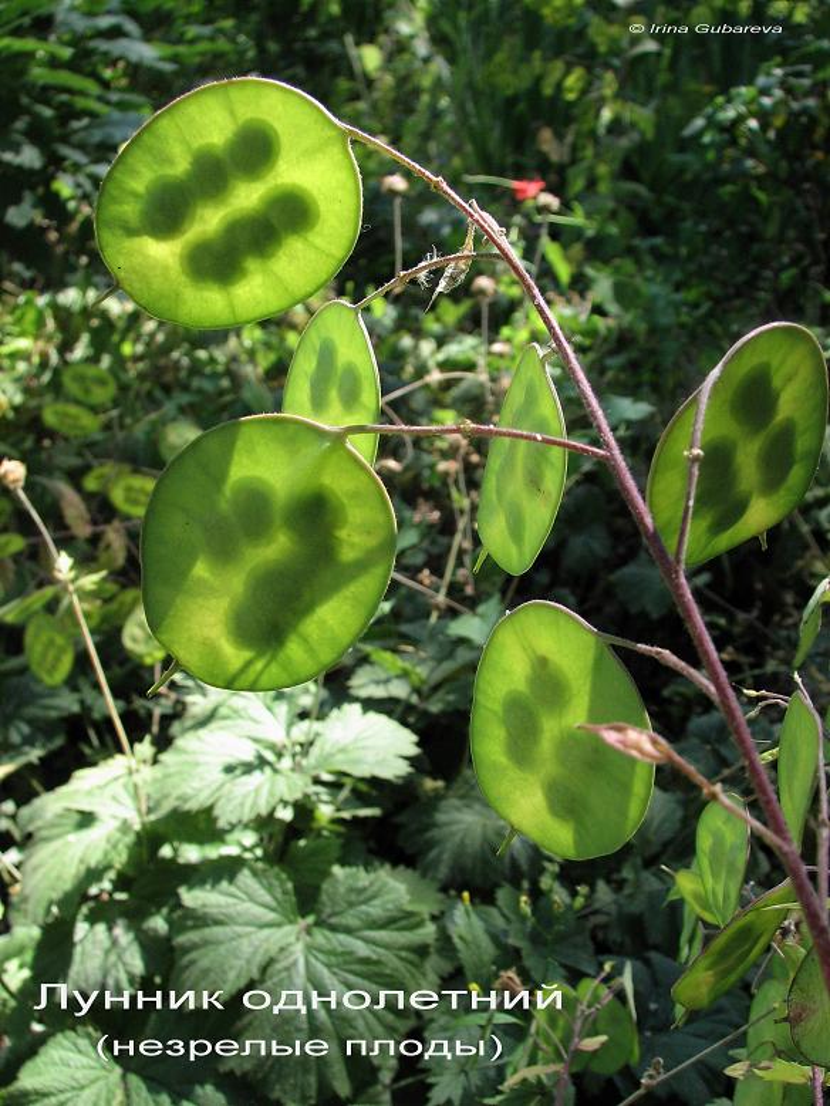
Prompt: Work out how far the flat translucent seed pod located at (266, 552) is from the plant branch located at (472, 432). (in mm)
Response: Approx. 36 millimetres

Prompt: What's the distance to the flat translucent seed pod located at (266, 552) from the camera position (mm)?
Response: Approx. 248 millimetres

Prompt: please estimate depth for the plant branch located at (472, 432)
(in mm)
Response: Approx. 241 millimetres

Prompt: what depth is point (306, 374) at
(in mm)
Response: Approx. 285 millimetres

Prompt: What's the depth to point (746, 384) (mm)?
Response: Approx. 249 millimetres

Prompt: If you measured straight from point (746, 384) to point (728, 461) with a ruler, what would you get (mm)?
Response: Approx. 14 millimetres

